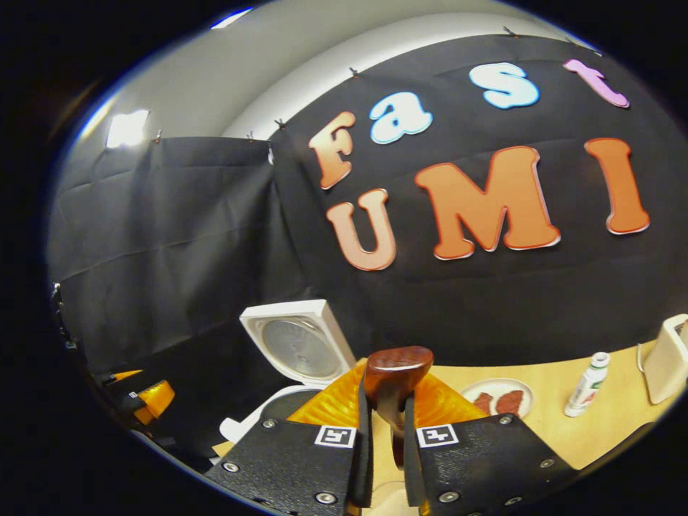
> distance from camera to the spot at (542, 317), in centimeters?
It's roughly 45.4cm from the lens.
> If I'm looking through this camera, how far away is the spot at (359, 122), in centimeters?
I'd say 75.9cm.
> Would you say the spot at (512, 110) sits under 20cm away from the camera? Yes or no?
no
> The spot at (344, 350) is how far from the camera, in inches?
Somewhere near 15.9in.
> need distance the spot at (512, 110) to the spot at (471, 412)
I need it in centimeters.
76.8cm or so.
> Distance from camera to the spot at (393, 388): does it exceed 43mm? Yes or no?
yes
